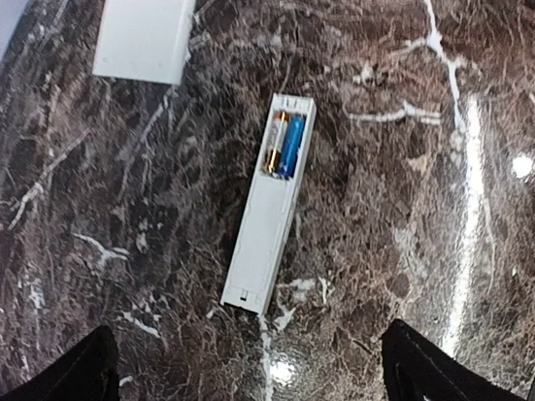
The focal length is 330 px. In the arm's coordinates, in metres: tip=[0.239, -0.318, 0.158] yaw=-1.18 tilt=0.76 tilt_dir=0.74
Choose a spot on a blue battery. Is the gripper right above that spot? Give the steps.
Blue battery: pixel (293, 138)
Going straight down, the gripper lands at: (310, 300)
Error right in the image ~ -0.002 m
Error up in the image ~ 0.108 m
Image right, in the arm's axes = (cos(yaw), sin(yaw)) = (cos(-1.18), sin(-1.18)) = (0.381, -0.925)
Image up, in the arm's axes = (-sin(yaw), cos(yaw)) = (0.925, 0.381)
Move = error right * image right + error up * image up = -0.002 * (0.381, -0.925) + 0.108 * (0.925, 0.381) = (0.099, 0.043) m
Target = tip + move = (0.239, -0.318) + (0.099, 0.043) = (0.338, -0.275) m
Length of the move = sqrt(0.099**2 + 0.043**2) = 0.108 m
Lined up (within 0.02 m)? 0.108 >= 0.02, so no
